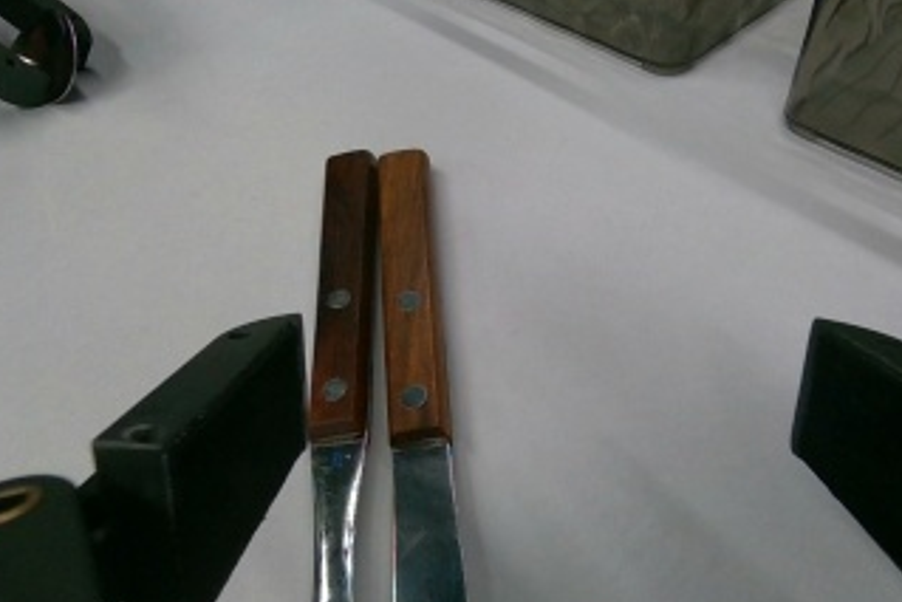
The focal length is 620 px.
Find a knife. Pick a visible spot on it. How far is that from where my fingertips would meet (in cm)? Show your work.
Where the fingertips would meet: at (537, 335), depth ≈ 11.2 cm
Knife: at (428, 566), depth ≈ 11.8 cm
Forward = object depth - fingertip depth = 11.8 - 11.2 = 0.6 cm
Right of the fingertips ≈ -2.0 cm
Down from the fingertips ≈ 4.5 cm
Straight-line distance = √(forward² + right² + down²) = √(0.6² + (-2.0)² + 4.5²) = 5.0 cm
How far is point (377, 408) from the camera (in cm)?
14.5
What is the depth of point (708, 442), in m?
0.131
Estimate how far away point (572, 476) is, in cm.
12.9
